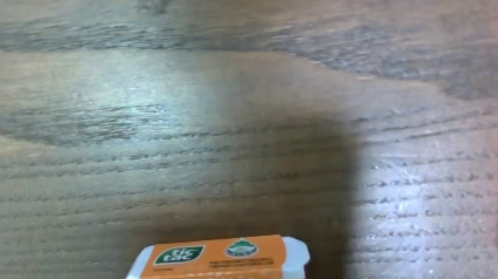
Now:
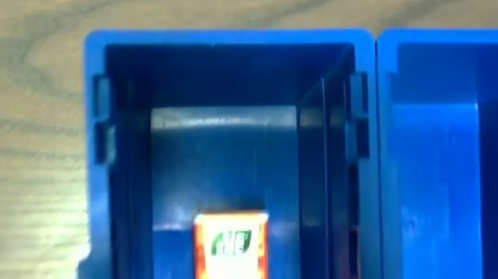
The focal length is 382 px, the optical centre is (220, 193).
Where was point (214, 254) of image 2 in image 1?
moved
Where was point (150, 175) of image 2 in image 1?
out of view
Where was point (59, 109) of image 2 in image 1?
out of view
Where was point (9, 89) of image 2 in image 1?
out of view
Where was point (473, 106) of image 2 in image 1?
out of view
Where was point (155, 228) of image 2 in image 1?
out of view
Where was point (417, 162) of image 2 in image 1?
out of view
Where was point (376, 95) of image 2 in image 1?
out of view
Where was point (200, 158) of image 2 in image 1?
out of view
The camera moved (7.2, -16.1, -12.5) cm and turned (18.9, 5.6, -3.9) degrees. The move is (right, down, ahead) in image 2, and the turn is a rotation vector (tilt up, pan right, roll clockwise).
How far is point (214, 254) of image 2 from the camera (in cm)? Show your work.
Match in image 1: it moved, so can't triangulate
Estimated depth ≈ 16.3 cm
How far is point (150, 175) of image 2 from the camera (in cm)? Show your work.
Match in image 1: out of view, so can't triangulate
Estimated depth ≈ 20.5 cm
